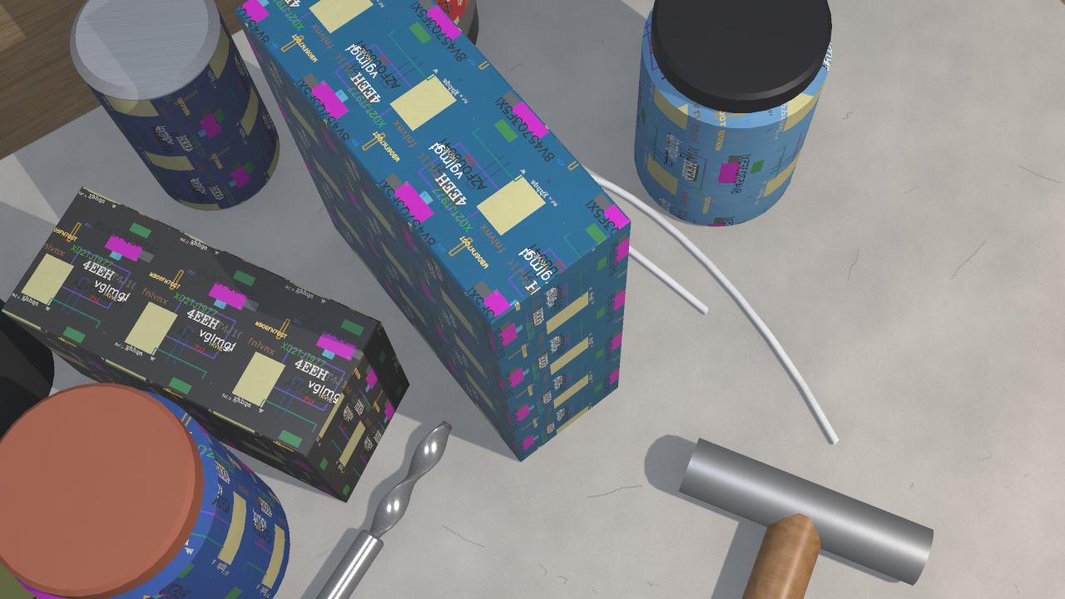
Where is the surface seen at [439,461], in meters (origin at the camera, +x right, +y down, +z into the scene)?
(-0.044, 0.077, 0.598)

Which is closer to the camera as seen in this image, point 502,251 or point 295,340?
point 502,251

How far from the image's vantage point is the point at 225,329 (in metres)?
0.53

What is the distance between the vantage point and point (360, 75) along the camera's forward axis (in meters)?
0.45

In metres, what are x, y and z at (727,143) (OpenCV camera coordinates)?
(0.084, -0.067, 0.545)

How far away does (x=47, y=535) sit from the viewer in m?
0.44

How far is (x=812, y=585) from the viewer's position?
57.1cm

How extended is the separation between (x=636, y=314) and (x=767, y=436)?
3.40 inches

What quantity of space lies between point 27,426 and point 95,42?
0.586 ft

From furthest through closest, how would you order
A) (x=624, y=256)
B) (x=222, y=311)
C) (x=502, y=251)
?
(x=222, y=311) → (x=624, y=256) → (x=502, y=251)

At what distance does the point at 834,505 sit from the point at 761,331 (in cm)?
9.6

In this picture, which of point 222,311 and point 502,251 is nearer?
point 502,251

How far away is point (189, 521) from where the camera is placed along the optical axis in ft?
1.48

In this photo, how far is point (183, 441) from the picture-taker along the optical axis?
45.5 centimetres

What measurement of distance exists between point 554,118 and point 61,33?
0.55 meters

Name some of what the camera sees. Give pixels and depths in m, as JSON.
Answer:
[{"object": "box", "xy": [214, 340], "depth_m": 0.525}]

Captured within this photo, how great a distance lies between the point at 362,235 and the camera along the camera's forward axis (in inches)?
22.05

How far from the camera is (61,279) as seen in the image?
53.7cm
